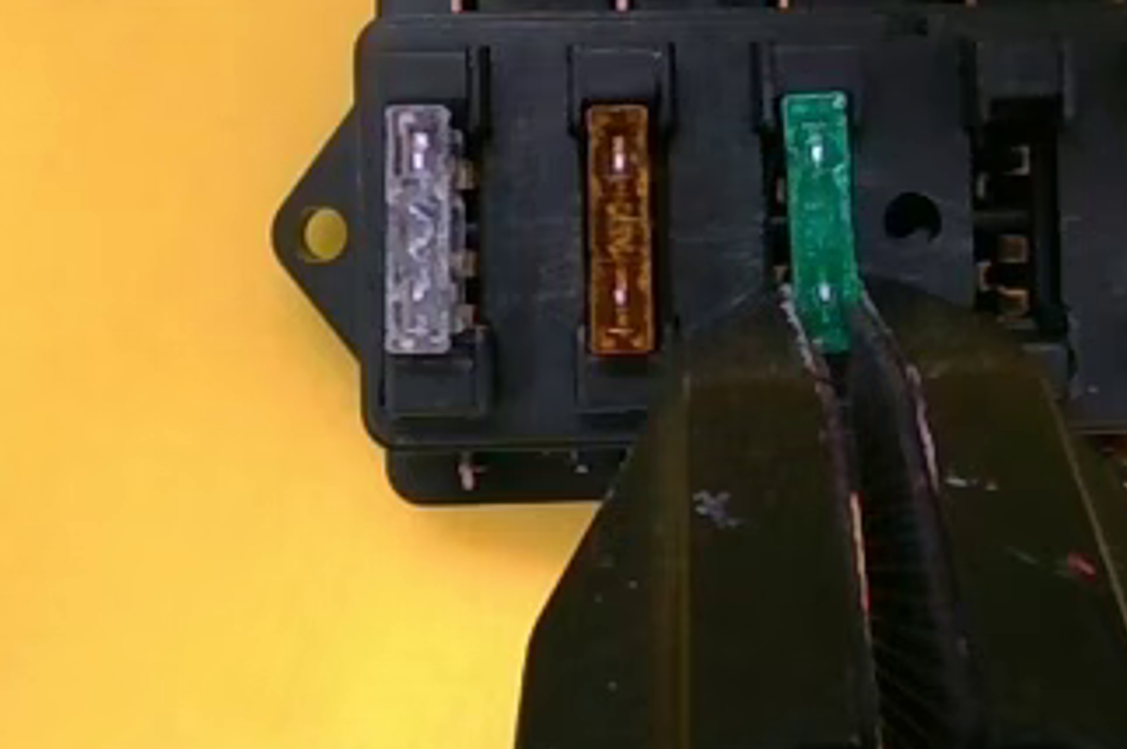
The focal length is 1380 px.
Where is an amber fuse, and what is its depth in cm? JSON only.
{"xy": [624, 229], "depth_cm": 11.3}
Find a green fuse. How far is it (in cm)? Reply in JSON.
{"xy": [810, 215], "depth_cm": 11.2}
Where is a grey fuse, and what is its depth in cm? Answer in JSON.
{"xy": [418, 229], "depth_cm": 11.1}
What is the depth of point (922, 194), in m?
0.118
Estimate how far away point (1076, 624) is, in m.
0.063
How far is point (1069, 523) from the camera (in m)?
0.068
